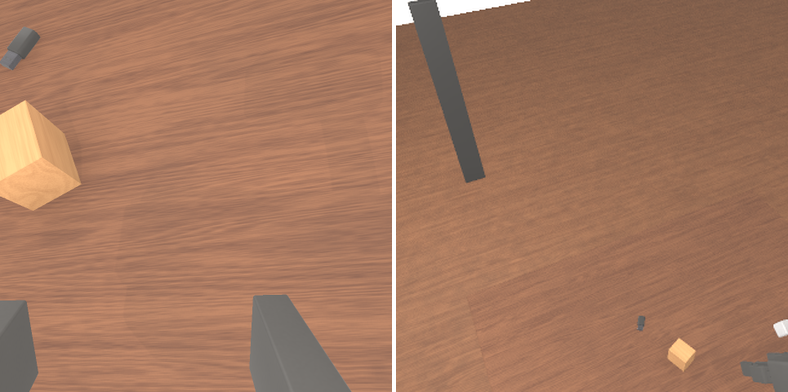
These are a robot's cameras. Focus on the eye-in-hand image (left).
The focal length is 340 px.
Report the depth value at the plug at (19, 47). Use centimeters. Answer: 25 centimeters
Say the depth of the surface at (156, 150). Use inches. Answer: 8 inches
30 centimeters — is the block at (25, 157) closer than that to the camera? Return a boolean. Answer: true
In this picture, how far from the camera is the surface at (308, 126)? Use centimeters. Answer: 18 centimeters
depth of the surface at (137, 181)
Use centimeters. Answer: 20 centimeters
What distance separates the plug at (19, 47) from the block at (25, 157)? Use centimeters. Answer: 13 centimeters
